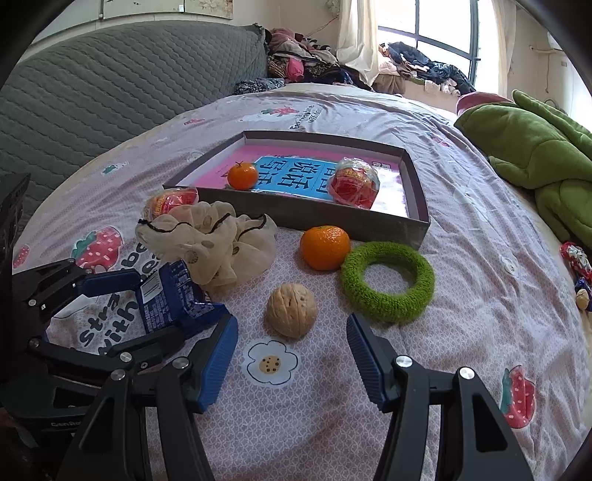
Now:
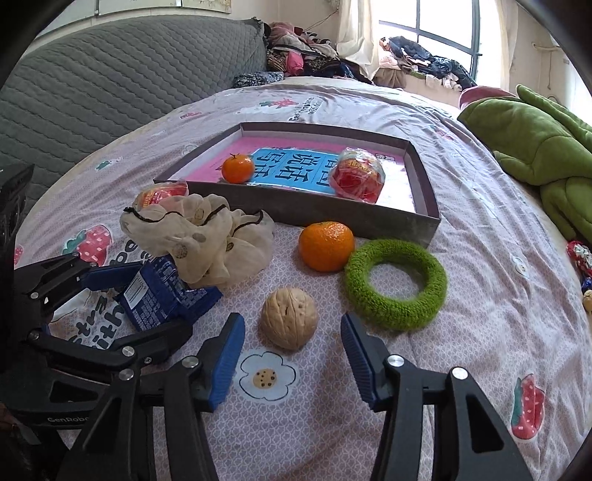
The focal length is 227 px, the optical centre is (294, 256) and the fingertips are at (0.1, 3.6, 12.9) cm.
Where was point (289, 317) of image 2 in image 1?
[292, 308]
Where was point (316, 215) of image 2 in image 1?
[315, 220]
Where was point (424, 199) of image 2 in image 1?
[417, 205]
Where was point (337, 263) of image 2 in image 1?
[334, 262]
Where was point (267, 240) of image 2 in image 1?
[270, 243]
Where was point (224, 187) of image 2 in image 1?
[230, 193]
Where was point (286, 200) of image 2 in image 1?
[288, 206]
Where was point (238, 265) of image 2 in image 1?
[244, 267]
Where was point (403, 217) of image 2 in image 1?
[396, 221]
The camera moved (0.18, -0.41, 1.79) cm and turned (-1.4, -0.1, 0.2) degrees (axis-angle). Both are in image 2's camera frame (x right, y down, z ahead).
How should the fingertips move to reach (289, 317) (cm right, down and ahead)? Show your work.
In image 1: (292, 308)
Lens distortion: small
Without the rotation = (292, 308) rotated by (1.4, 0.1, -0.2) degrees = (293, 302)
Shift in y = 302 - 317 = -15 px
Pixels from centre = 302 - 256 = 46 px
Depth = (focal length * move down - pixels from centre * move ahead) / shift = (227 * (-0.41) - 46 * 1.79) / (-15) = (-93.07 - 82.34) / (-15) = -175.41 / (-15) = 11.7 cm
Right of the camera = (x - centre x) * depth / focal length = (289 - 294) * 11.7 / 227 = -0.3 cm
Down from the camera = (y - centre y) * depth / focal length = (317 - 256) * 11.7 / 227 = 3.1 cm
From the fingertips = (right, down, depth) - fingertips = (-0.3, 3.1, 11.7) - (0.1, 3.6, 12.9) = (-0.4, -0.5, -1.2) cm
Between the fingers? yes
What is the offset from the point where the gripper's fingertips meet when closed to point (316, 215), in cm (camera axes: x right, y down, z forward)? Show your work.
In image 1: (315, 220)
Lens distortion: small
Without the rotation = (315, 220) rotated by (1.4, 0.1, -0.2) degrees = (315, 214)
Shift in x = 315 - 316 = -1 px, too small to triangulate
Depth by eye ≈ 18.7 cm
Right of the camera ≈ 1.9 cm
Down from the camera ≈ -3.5 cm
From the fingertips = (right, down, depth) - fingertips = (1.9, -3.5, 18.7) - (0.1, 3.6, 12.9) = (1.8, -7.1, 5.8) cm
Between the fingers? no
